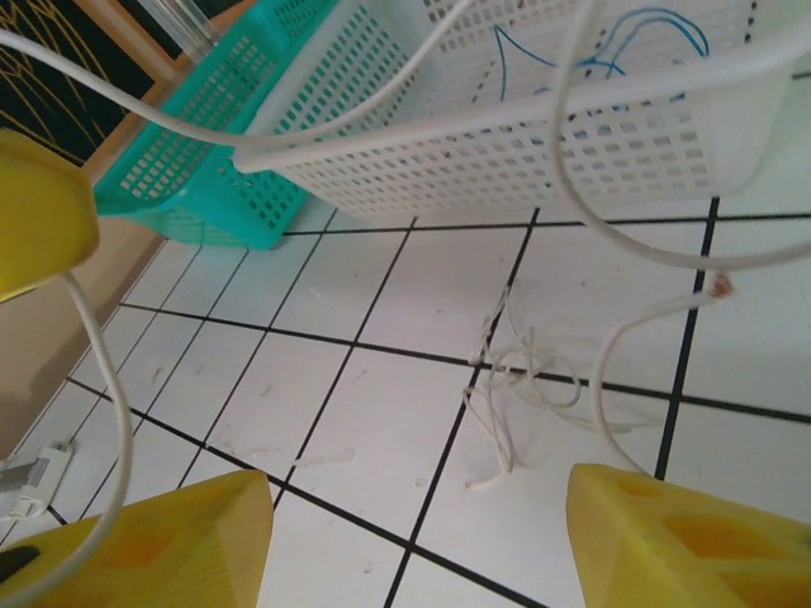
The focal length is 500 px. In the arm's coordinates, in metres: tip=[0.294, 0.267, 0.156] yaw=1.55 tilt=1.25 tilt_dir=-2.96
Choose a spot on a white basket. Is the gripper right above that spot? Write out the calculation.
White basket: at (444, 146)
Going straight down, the gripper lands: below the image
Offset right in the image ≈ -0.008 m
Offset up in the image ≈ 0.205 m
Image right, in the arm's axes = (cos(yaw), sin(yaw)) = (cos(1.55), sin(1.55)) = (0.021, 1.000)
Image up, in the arm's axes = (-sin(yaw), cos(yaw)) = (-1.000, 0.021)
Move = offset right * image right + offset up * image up = -0.008 * (0.021, 1.000) + 0.205 * (-1.000, 0.021) = (-0.205, -0.004) m
New position = tip + move = (0.294, 0.267) + (-0.205, -0.004) = (0.089, 0.263) m
Distance to move = sqrt((-0.205)^2 + (-0.004)^2) = 0.205 m
Lined up (within 0.02 m)? 0.205 >= 0.02, so no
